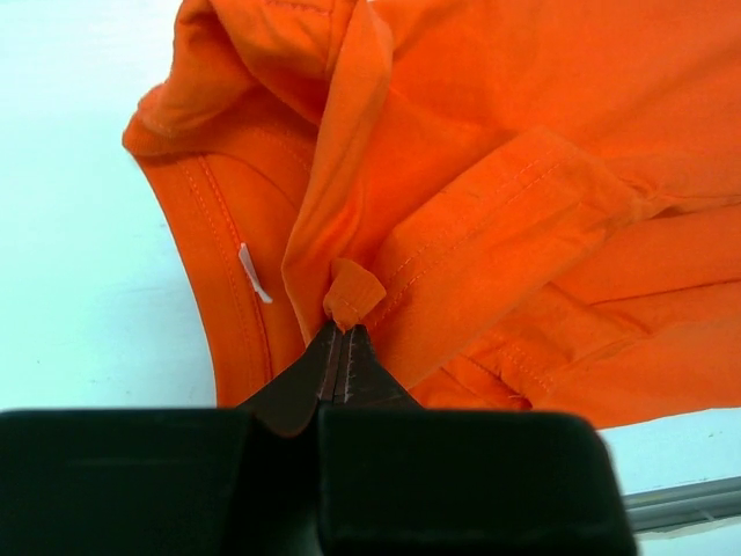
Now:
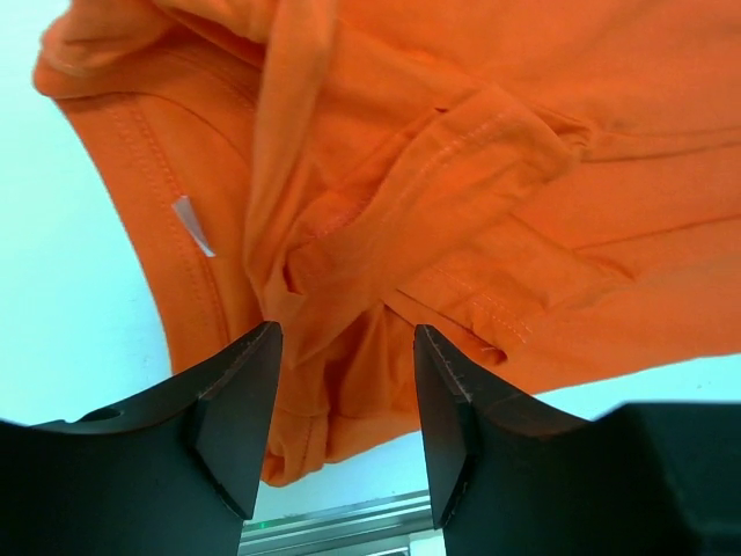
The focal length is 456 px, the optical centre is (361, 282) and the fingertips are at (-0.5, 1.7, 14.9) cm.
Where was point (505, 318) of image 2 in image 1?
[532, 369]
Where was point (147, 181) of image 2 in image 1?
[210, 229]
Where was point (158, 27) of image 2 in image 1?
[237, 90]
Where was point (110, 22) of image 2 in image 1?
[200, 88]
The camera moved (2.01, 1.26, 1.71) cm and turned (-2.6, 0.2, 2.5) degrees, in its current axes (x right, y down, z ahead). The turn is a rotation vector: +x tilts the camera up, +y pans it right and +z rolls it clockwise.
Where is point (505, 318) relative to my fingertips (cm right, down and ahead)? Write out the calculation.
Same point in image 1: (532, 369)
Lens distortion: small
With the camera's turn undone = (532, 369) rotated by (2.6, -0.2, -2.5) degrees = (532, 340)
Disparity in x = 532 - 505 = 27 px
Pixels from centre = 532 - 361 = 171 px
Depth = (focal length * move right - pixels from centre * move ahead) / disparity = (456 * 2.01 - 171 * 1.71) / 27 = (916.56 - 292.41) / 27 = 624.15 / 27 = 23.1 cm
Right of the camera = (x - centre x) * depth / focal length = (505 - 361) * 23.1 / 456 = 7.3 cm
Down from the camera = (y - centre y) * depth / focal length = (318 - 282) * 23.1 / 456 = 1.8 cm
Offset = (right, down, depth) - fingertips = (7.3, 1.8, 23.1) - (-0.5, 1.7, 14.9) = (7.8, 0.1, 8.2) cm
Between the fingers? no
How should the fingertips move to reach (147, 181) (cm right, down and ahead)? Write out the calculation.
Same point in image 1: (210, 229)
Lens distortion: small
With the camera's turn undone = (210, 229) rotated by (2.6, -0.2, -2.5) degrees = (205, 215)
Disparity in x = 205 - 147 = 58 px
Pixels from centre = 205 - 361 = -156 px
Depth = (focal length * move right - pixels from centre * move ahead) / disparity = (456 * 2.01 - (-156) * 1.71) / 58 = (916.56 - (-266.76)) / 58 = 1183.32 / 58 = 20.4 cm
Right of the camera = (x - centre x) * depth / focal length = (147 - 361) * 20.4 / 456 = -9.6 cm
Down from the camera = (y - centre y) * depth / focal length = (181 - 282) * 20.4 / 456 = -4.5 cm
Offset = (right, down, depth) - fingertips = (-9.6, -4.5, 20.4) - (-0.5, 1.7, 14.9) = (-9.1, -6.2, 5.5) cm
Between the fingers? no
